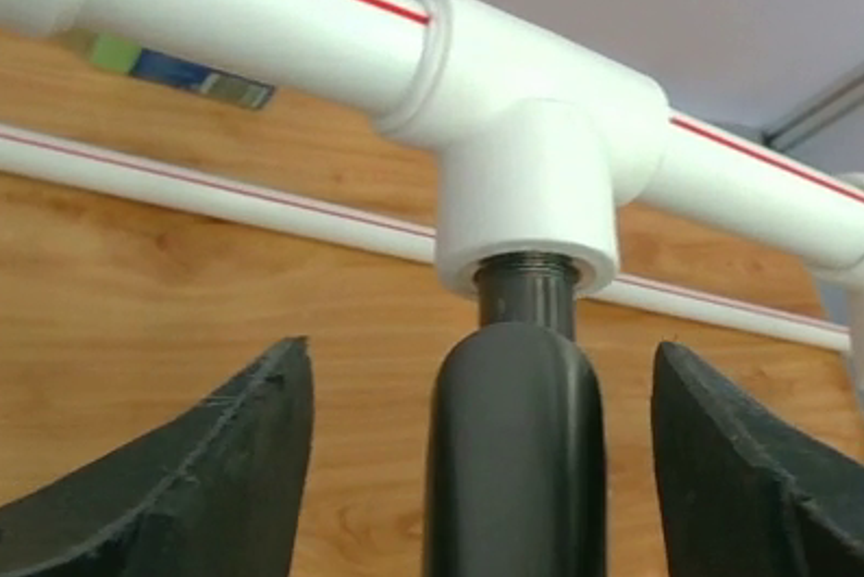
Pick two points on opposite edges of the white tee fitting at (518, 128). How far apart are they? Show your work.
Real size ≈ 5.8 cm
Edge pixels: (455, 290), (555, 35)
Size in the image = sqrt((555 - 455)^2 + (290 - 35)^2) = 274 px
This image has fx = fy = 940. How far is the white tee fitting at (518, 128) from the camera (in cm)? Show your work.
Depth = focal length * real size / size in the image = 940 * 5.8 / 274 = 19.9 cm
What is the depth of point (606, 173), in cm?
19.8
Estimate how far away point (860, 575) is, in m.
0.068
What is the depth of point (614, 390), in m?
0.744
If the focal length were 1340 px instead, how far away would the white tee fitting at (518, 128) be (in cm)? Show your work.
Depth = focal length * real size / size in the image = 1340 * 5.8 / 274 = 28.4 cm
